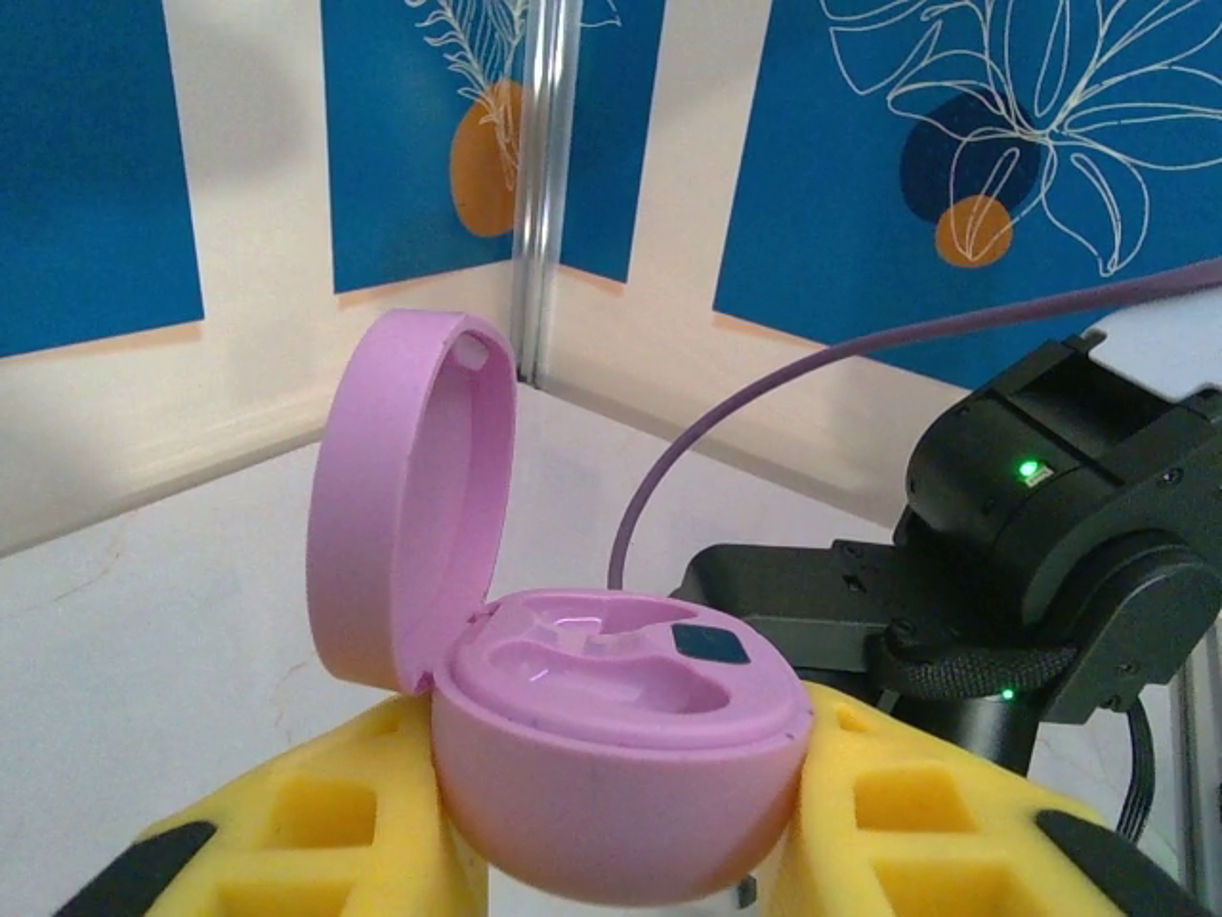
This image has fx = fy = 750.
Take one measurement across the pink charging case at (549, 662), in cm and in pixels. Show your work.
True size: about 5.9 cm
Endpoints: (330, 412), (738, 878)
Size in the image = sqrt((738 - 330)^2 + (878 - 412)^2) = 619 px
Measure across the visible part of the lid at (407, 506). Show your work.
True size: about 4.1 cm
Endpoints: (378, 685), (440, 314)
Size in the image = sqrt((440 - 378)^2 + (685 - 314)^2) = 376 px
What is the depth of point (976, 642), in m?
0.21
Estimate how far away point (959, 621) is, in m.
0.22
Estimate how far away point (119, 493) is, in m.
0.59
